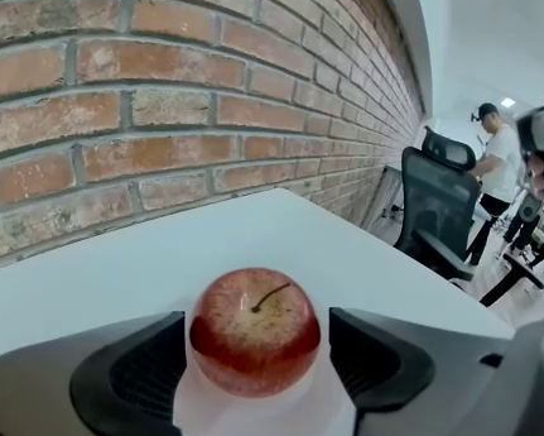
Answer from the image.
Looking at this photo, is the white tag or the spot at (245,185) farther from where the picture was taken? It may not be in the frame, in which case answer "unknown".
unknown
how far is it the spot at (203,236) to the spot at (347,211)
I need it in millimetres.
915mm.
How far into the scene is the apple, counting from the camera (millimetres)? It may not be in the frame, in which case answer "unknown".
70mm.
